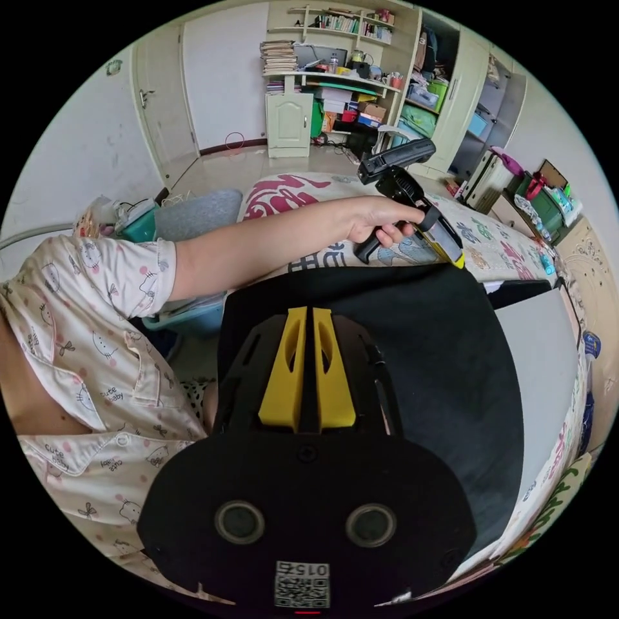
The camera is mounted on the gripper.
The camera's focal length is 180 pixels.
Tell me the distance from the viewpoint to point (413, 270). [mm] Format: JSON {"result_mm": 226}
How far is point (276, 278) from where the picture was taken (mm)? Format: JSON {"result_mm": 212}
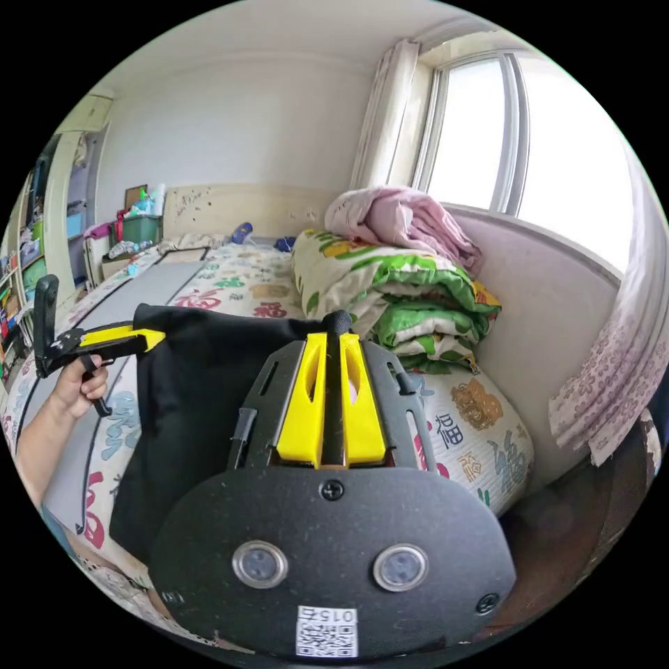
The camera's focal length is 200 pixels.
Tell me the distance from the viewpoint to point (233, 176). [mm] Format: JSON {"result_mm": 1222}
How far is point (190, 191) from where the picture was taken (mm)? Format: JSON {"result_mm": 1158}
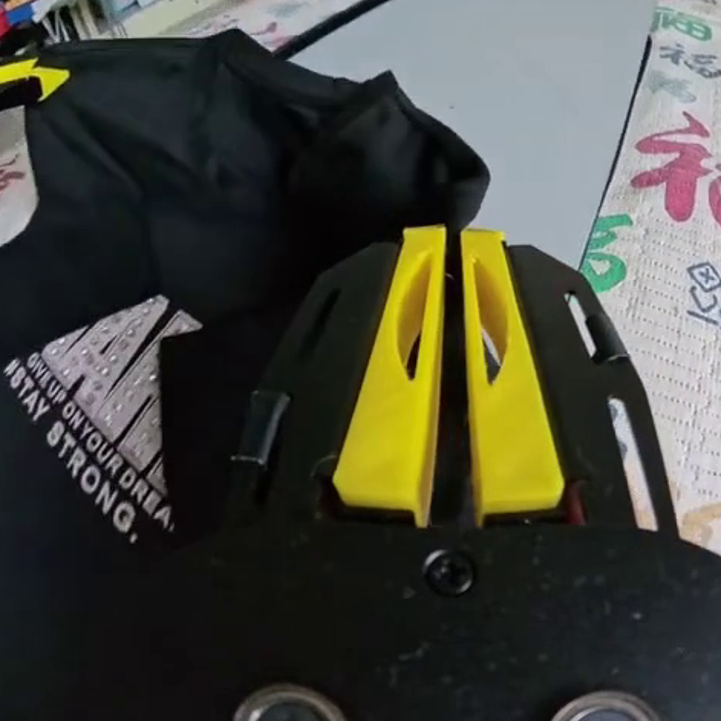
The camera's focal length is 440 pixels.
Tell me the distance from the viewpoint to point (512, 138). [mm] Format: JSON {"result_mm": 341}
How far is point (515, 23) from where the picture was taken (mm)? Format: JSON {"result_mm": 454}
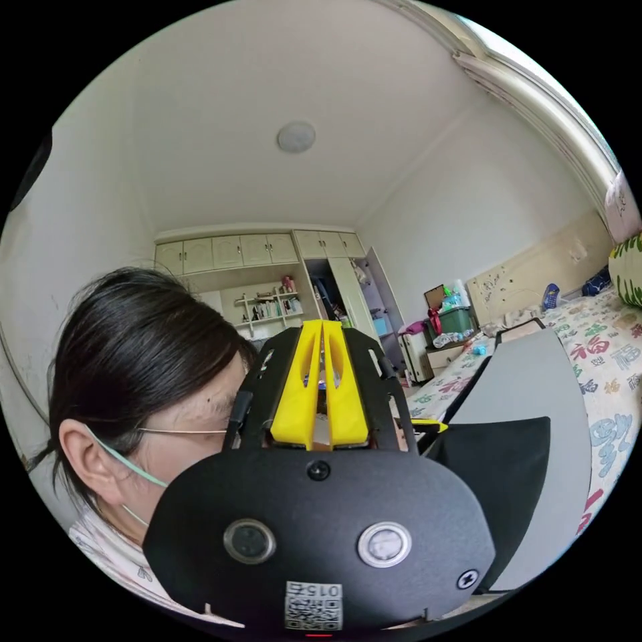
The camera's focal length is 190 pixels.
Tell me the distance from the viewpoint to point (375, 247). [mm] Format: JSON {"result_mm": 2817}
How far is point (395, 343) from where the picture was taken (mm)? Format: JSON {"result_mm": 2823}
